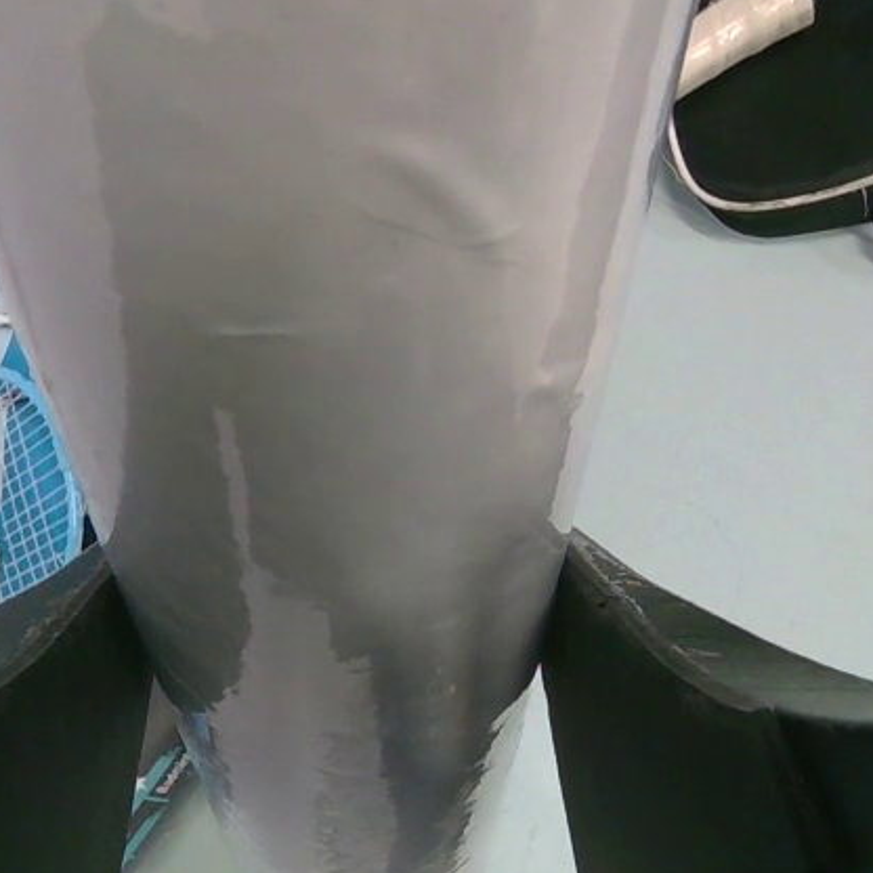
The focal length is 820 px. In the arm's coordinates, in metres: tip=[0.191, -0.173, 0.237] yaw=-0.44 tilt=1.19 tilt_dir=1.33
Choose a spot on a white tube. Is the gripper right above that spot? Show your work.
White tube: at (307, 183)
Going straight down, the gripper lands at: (353, 534)
Gap right in the image ≈ 0.037 m (measured in the arm's xy plane; from this camera angle, the point appears left of the landing spot)
Gap up in the image ≈ 0.015 m
Image right, in the arm's axes = (cos(yaw), sin(yaw)) = (cos(-0.44), sin(-0.44)) = (0.905, -0.426)
Image up, in the arm's axes = (-sin(yaw), cos(yaw)) = (0.426, 0.905)
Move = gap right × image right + gap up × image up = 0.037 × (0.905, -0.426) + 0.015 × (0.426, 0.905) = (0.040, -0.002) m
Target = tip + move = (0.191, -0.173) + (0.040, -0.002) = (0.231, -0.175) m
Distance to move = √(0.040² + (-0.002)²) = 0.040 m
Lined up (within 0.02 m)? 0.040 ≥ 0.02, so no
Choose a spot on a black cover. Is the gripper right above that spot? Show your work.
Black cover: at (844, 99)
Going straight down, the gripper lands at: (353, 534)
Gap right in the image ≈ 0.117 m
Gap up in the image ≈ 0.191 m
Image right, in the arm's axes = (cos(yaw), sin(yaw)) = (cos(-0.44), sin(-0.44)) = (0.905, -0.426)
Image up, in the arm's axes = (-sin(yaw), cos(yaw)) = (0.426, 0.905)
Move = gap right × image right + gap up × image up = 0.117 × (0.905, -0.426) + 0.191 × (0.426, 0.905) = (0.187, 0.123) m
Target = tip + move = (0.191, -0.173) + (0.187, 0.123) = (0.378, -0.050) m
Distance to move = √(0.187² + 0.123²) = 0.224 m
Lined up (within 0.02 m)? 0.224 ≥ 0.02, so no
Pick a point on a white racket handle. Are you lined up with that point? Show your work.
White racket handle: at (769, 9)
Going straight down, the gripper lands at: (353, 534)
Gap right in the image ≈ 0.094 m
Gap up in the image ≈ 0.229 m
Image right, in the arm's axes = (cos(yaw), sin(yaw)) = (cos(-0.44), sin(-0.44)) = (0.905, -0.426)
Image up, in the arm's axes = (-sin(yaw), cos(yaw)) = (0.426, 0.905)
Move = gap right × image right + gap up × image up = 0.094 × (0.905, -0.426) + 0.229 × (0.426, 0.905) = (0.183, 0.167) m
Target = tip + move = (0.191, -0.173) + (0.183, 0.167) = (0.374, -0.006) m
Distance to move = √(0.183² + 0.167²) = 0.248 m
Lined up (within 0.02 m)? 0.248 ≥ 0.02, so no
